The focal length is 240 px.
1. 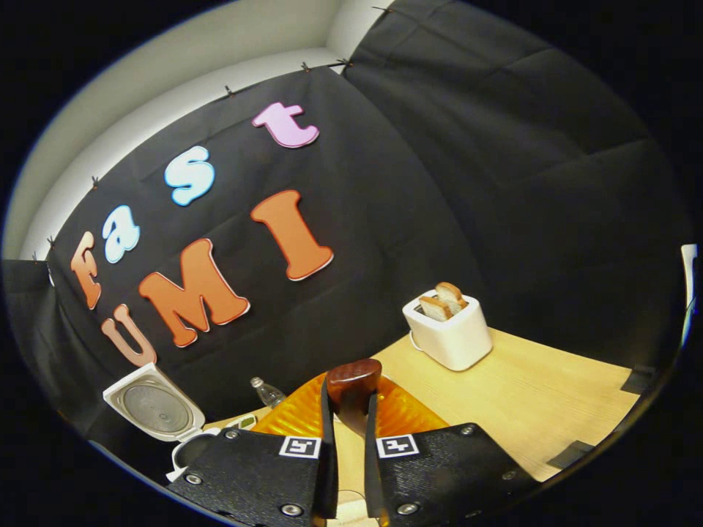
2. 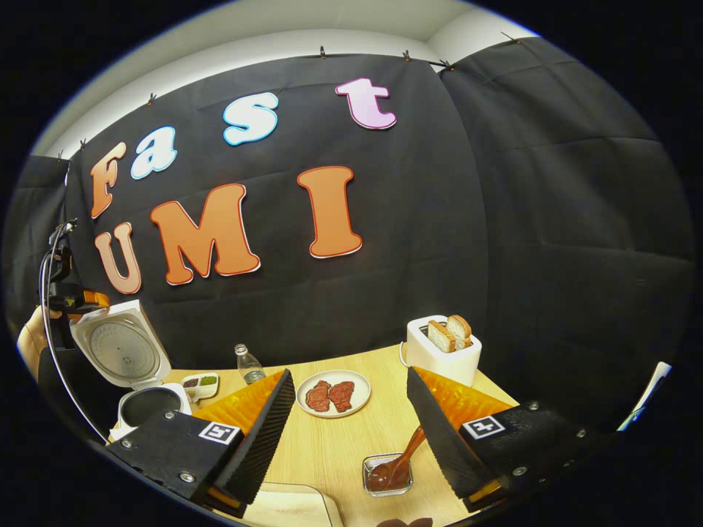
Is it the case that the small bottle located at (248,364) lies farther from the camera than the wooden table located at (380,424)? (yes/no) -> Yes.
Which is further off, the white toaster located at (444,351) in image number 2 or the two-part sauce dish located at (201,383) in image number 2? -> The two-part sauce dish.
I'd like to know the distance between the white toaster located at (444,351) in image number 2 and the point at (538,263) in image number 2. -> 47.9 centimetres.
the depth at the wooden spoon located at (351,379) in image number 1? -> 10.3 centimetres.
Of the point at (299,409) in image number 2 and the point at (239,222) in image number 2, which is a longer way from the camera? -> The point at (239,222) in image number 2.
